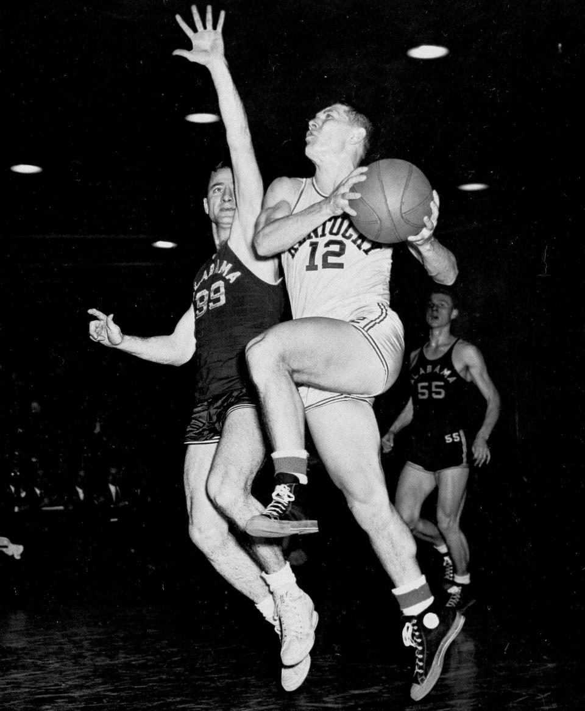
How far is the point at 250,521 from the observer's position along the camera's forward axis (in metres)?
2.63

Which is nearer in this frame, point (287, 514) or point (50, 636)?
point (287, 514)

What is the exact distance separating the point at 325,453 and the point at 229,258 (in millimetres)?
1171

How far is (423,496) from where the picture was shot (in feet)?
19.0

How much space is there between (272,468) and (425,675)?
5.80 m

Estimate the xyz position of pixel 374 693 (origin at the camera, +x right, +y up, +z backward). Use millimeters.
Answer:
(343, -1413, -3350)

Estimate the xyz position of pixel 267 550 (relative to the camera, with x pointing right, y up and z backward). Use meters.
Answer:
(-0.11, -0.82, -3.34)

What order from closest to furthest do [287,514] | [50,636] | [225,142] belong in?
[287,514] < [50,636] < [225,142]

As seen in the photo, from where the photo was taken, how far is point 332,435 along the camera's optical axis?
3.10 metres

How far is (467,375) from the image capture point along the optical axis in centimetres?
604

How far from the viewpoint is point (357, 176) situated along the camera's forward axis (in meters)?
2.98

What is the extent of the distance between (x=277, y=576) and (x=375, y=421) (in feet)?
2.51

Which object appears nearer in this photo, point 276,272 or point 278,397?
point 278,397

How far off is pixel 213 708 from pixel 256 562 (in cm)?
65

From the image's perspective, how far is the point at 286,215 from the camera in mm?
3289

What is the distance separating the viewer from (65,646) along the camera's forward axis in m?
4.47

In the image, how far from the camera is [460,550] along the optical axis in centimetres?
560

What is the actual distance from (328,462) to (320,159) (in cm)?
129

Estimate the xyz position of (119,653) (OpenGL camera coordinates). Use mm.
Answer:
(-919, -1587, -4254)

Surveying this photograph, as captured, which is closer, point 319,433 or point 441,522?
point 319,433

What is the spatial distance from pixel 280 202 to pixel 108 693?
2.21 metres

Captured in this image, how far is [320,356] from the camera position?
113 inches

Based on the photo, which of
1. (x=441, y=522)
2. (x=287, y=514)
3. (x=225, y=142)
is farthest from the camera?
(x=225, y=142)
